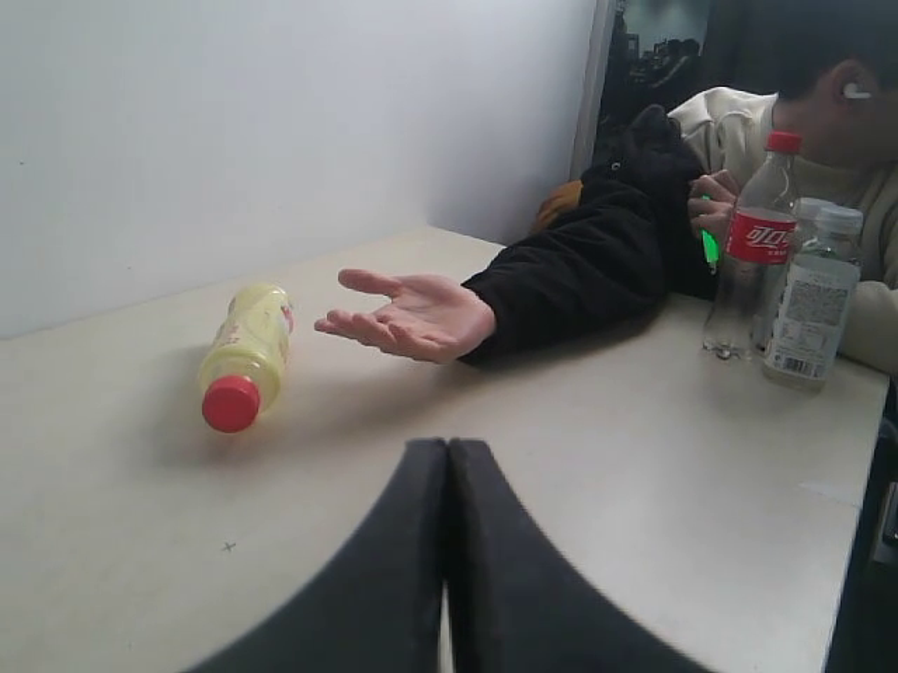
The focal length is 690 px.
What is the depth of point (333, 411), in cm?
58.5
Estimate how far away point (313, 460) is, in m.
0.517
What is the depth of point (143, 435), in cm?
53.3
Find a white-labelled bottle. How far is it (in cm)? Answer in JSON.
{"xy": [811, 302], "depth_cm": 67.0}
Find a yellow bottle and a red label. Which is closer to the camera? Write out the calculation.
Yellow bottle: pixel (244, 349), depth ≈ 54.5 cm
Red label: pixel (758, 244), depth ≈ 67.6 cm
Comparison: 54.5 < 67.6
Answer: yellow bottle
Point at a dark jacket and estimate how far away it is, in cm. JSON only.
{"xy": [616, 239], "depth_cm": 80.0}
